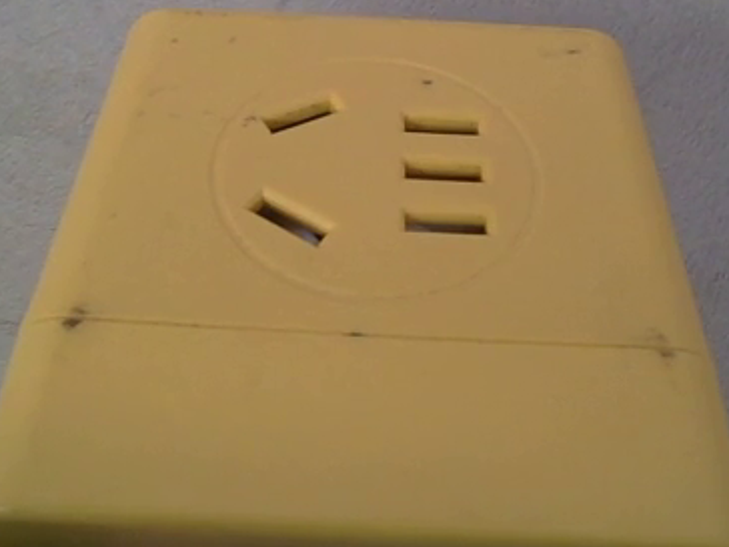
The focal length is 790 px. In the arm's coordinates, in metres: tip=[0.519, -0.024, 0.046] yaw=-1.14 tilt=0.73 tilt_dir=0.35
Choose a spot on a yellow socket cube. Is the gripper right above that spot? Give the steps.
Yellow socket cube: pixel (361, 405)
Where the gripper would land: (356, 468)
Gap right in the picture: about -0.002 m
Gap up in the picture: about 0.006 m
Picture right, in the arm's axes = (cos(yaw), sin(yaw)) = (cos(-1.14), sin(-1.14)) = (0.418, -0.909)
Picture up, in the arm's axes = (-sin(yaw), cos(yaw)) = (0.909, 0.418)
Move = gap right * picture right + gap up * picture up = -0.002 * (0.418, -0.909) + 0.006 * (0.909, 0.418) = (0.005, 0.004) m
Target = tip + move = (0.519, -0.024) + (0.005, 0.004) = (0.524, -0.020) m
Distance to move = sqrt(0.005^2 + 0.004^2) = 0.006 m
Lined up (within 0.02 m)? 0.006 < 0.02, so yes
